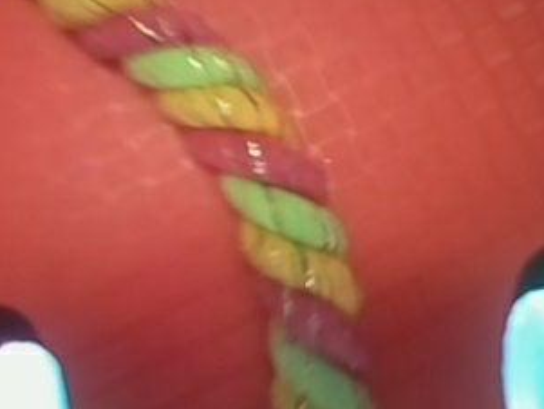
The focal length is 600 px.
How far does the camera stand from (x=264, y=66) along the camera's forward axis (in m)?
0.12

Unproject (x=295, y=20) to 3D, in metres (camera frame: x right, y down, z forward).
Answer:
(0.005, -0.038, 0.123)

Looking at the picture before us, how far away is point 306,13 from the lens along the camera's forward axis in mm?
123

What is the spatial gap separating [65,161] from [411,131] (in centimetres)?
7.1

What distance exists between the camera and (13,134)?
118 millimetres

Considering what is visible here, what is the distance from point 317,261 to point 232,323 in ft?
0.08

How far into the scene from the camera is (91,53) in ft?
0.38

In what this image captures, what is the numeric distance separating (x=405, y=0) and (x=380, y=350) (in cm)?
7.3

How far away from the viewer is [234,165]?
0.11 metres

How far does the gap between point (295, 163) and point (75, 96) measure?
0.05m

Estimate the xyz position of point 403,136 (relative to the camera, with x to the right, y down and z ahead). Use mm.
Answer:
(28, -14, 124)

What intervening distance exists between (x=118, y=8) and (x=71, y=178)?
0.114 ft

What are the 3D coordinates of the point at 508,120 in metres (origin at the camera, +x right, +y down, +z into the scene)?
(0.051, -0.018, 0.126)

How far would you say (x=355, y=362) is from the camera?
0.356 feet

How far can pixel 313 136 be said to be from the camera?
0.12m

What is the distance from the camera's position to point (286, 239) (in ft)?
0.36

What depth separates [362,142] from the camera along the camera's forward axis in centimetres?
12.3

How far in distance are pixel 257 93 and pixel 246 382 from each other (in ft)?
0.18
